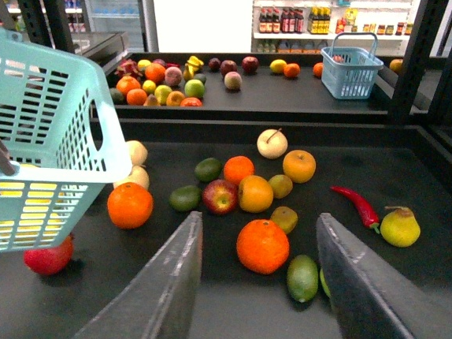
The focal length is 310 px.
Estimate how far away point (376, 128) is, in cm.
96.7
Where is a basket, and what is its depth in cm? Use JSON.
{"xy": [50, 118], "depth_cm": 54.6}
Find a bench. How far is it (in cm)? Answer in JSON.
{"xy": [437, 198], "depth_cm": 78.2}
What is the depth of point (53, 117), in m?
0.55
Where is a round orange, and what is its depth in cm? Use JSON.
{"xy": [263, 247], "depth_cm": 56.3}
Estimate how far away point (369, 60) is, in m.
1.38
